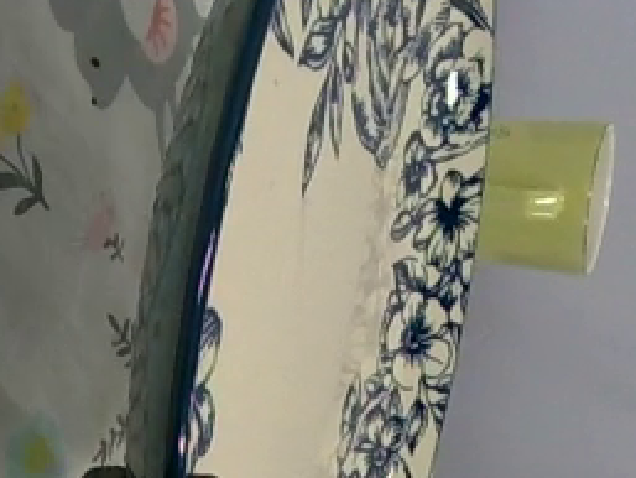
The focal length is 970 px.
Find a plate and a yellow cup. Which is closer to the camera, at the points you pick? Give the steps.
Plate: pixel (320, 184), depth ≈ 20.9 cm
Yellow cup: pixel (553, 167), depth ≈ 49.5 cm
Depths: 20.9 < 49.5
Closer to the camera: plate
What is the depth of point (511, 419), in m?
0.79
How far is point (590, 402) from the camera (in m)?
0.75
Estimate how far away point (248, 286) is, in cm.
18.8
